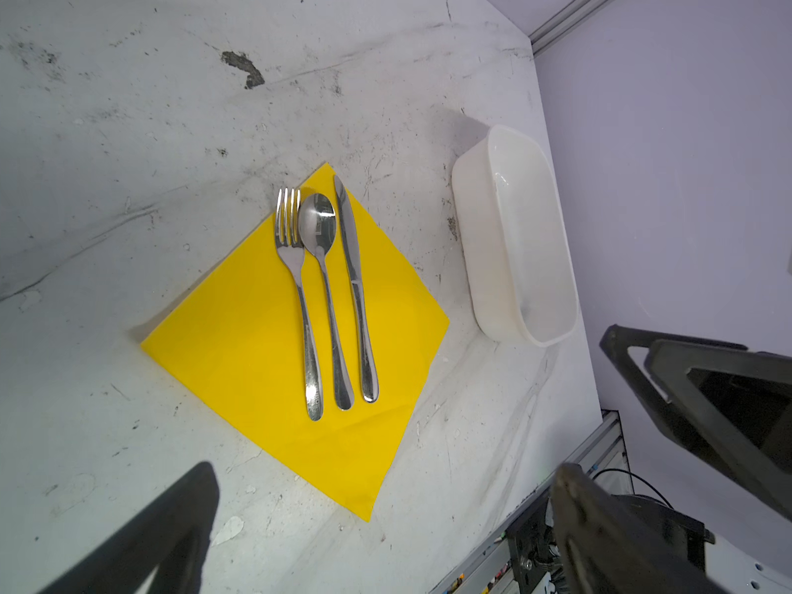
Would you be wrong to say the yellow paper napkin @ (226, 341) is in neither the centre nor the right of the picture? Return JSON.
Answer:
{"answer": "no"}
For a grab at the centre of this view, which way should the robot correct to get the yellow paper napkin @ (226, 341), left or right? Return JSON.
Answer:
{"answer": "left"}
